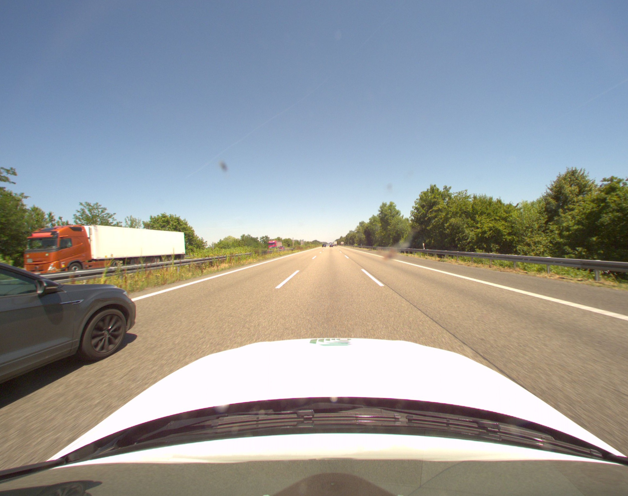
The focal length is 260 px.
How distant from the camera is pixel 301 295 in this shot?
7.67m

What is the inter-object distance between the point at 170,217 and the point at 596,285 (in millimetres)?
61724

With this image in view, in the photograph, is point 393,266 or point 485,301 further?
point 393,266

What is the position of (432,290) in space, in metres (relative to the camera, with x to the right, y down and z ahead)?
(3.68, 1.31, 7.83)

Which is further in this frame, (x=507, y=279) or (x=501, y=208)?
(x=501, y=208)

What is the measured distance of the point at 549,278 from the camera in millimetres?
9465

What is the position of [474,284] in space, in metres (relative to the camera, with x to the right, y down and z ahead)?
(5.52, 1.25, 8.57)

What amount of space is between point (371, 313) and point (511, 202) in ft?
91.0

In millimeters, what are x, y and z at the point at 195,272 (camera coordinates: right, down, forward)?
(-6314, 1261, 14025)

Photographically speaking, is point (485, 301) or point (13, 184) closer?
point (485, 301)

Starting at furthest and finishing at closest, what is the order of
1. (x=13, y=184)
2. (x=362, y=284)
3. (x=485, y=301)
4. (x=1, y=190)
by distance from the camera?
1. (x=13, y=184)
2. (x=1, y=190)
3. (x=362, y=284)
4. (x=485, y=301)

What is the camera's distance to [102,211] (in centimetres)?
3869

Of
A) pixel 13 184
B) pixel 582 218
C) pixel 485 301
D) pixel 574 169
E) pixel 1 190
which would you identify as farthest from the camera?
pixel 13 184

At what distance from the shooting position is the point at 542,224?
19813mm

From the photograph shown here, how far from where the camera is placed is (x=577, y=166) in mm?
20113

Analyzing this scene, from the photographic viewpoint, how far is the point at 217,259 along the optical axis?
1797 centimetres

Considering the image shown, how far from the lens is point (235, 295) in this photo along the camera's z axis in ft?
25.9

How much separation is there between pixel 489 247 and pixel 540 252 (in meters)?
3.91

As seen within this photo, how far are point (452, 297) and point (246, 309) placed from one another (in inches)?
209

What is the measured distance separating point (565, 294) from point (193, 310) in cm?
961

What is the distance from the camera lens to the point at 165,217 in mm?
54086

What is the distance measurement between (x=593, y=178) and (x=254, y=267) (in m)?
27.8

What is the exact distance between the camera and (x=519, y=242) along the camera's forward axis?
20406 millimetres
